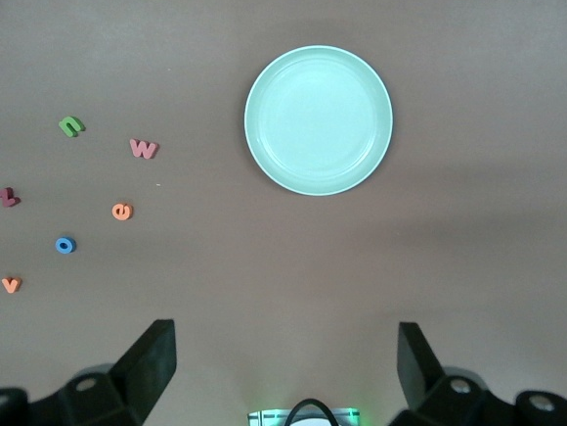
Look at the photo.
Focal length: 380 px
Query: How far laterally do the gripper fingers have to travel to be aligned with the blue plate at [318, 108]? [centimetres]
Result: 1.8 centimetres right
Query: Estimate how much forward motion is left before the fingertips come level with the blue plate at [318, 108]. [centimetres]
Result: 37.4 centimetres
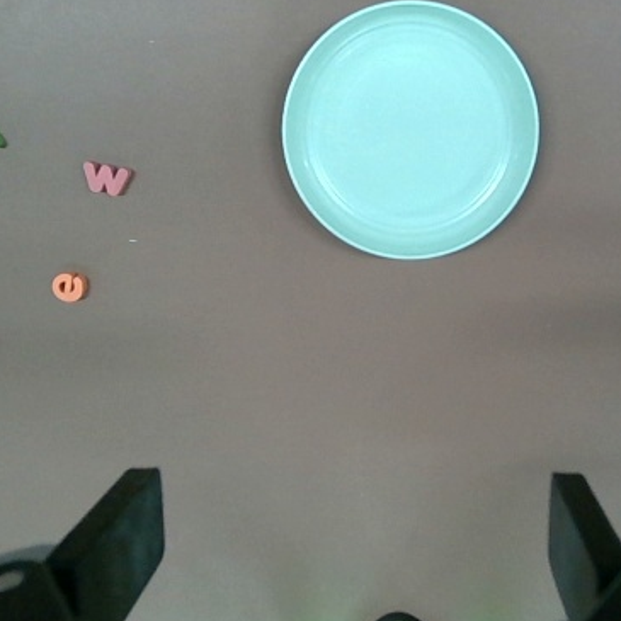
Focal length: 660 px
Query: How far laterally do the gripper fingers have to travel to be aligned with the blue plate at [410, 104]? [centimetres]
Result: 1.8 centimetres right
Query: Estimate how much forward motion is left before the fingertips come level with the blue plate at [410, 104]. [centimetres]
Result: 37.5 centimetres
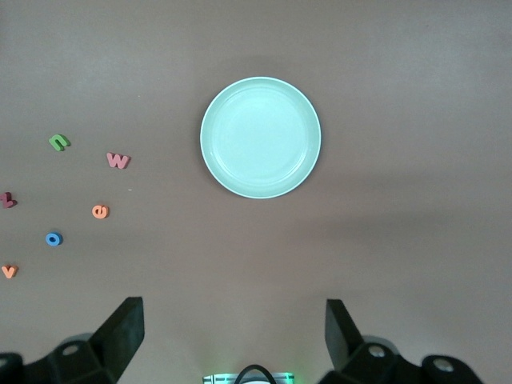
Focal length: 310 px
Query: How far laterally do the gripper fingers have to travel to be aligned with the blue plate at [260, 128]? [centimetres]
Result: 1.8 centimetres right
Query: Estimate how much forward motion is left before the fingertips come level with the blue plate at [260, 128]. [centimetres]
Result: 37.6 centimetres
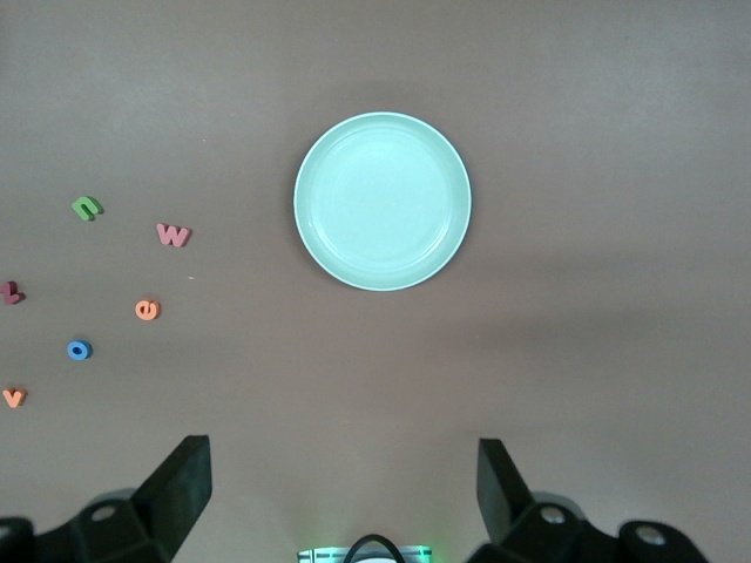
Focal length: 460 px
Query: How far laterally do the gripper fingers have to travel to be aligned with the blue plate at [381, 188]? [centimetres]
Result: 1.8 centimetres right
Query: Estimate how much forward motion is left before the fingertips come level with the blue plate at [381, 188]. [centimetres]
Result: 37.6 centimetres
